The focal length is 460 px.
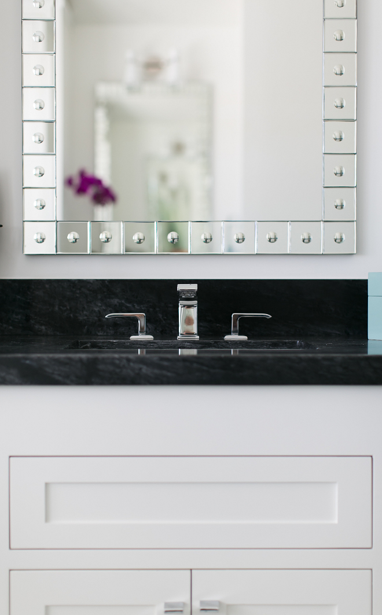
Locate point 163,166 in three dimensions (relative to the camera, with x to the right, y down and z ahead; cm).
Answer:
(-8, -41, 135)

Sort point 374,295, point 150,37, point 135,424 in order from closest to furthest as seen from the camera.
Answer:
point 135,424 → point 374,295 → point 150,37

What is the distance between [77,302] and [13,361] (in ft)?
1.62

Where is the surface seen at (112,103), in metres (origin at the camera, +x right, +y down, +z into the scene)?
(-0.23, -0.59, 1.34)

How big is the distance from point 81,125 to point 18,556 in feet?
3.62

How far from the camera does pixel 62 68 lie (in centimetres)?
134

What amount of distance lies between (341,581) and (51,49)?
152cm

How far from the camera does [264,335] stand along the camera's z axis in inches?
52.7

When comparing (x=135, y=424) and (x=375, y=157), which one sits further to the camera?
(x=375, y=157)

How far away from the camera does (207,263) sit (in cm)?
137

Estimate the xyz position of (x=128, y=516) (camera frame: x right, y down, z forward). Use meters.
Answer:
(-0.12, 0.40, 0.87)

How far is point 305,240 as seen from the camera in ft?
4.46

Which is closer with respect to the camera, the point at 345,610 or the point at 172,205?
the point at 345,610

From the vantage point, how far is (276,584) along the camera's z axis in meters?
0.87

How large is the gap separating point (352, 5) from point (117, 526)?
1515mm

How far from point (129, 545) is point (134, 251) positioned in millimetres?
788

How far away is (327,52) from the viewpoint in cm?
135

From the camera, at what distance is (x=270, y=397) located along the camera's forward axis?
87cm

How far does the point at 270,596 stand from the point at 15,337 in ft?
2.92

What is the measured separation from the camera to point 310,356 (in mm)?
864

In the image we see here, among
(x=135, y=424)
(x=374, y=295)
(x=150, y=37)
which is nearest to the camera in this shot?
(x=135, y=424)

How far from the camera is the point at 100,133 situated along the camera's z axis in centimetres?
133
